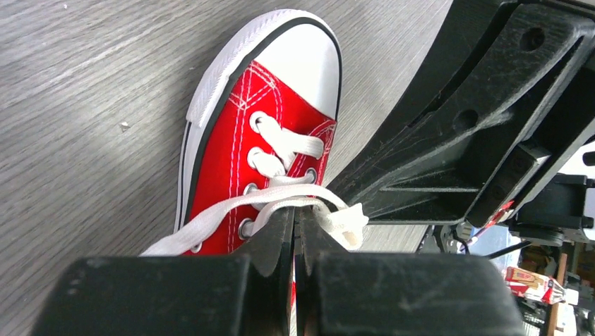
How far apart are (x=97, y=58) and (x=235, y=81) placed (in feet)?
0.194

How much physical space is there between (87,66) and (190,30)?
0.174ft

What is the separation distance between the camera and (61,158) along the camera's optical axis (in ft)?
0.405

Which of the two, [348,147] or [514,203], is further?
[348,147]

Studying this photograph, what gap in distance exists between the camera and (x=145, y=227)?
149 mm

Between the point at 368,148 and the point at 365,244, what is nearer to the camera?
the point at 368,148

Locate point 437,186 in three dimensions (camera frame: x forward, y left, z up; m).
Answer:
(0.144, -0.067, -0.009)

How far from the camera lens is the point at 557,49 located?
0.097 metres

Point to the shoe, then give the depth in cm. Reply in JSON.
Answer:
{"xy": [238, 140], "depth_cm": 13.0}

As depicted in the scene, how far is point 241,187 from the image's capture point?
129 millimetres

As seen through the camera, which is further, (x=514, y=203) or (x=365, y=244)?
(x=365, y=244)

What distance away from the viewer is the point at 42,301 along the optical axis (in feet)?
0.403

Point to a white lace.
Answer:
[277,201]

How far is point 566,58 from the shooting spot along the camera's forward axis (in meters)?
0.102

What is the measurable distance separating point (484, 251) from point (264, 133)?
0.552m

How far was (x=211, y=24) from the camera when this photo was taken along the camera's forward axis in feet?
0.541

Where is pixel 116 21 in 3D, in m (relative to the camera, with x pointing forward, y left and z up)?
(0.133, 0.080, 0.065)

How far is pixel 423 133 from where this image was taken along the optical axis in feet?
0.419

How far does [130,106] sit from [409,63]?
0.284 m
